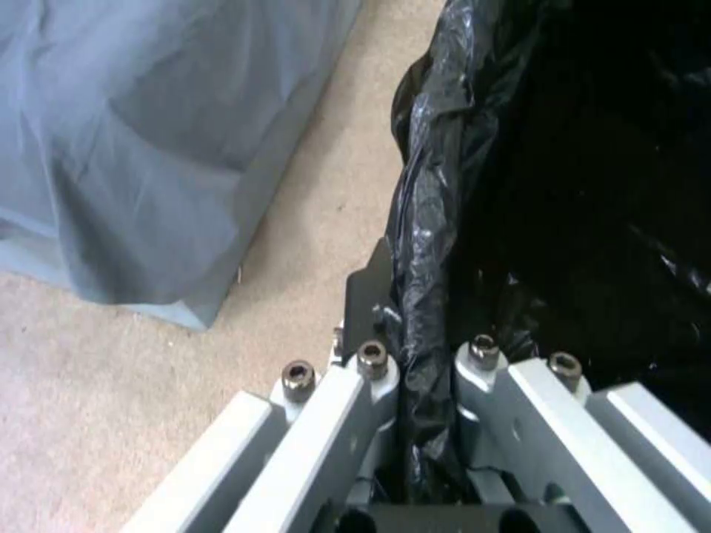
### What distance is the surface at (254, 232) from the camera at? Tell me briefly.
It's roughly 0.605 m from the lens.

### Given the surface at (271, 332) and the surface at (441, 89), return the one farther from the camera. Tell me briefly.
The surface at (271, 332).

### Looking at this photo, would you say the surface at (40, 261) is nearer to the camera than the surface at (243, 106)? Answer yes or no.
No

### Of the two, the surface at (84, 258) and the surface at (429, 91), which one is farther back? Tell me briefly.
The surface at (84, 258) sits farther back.

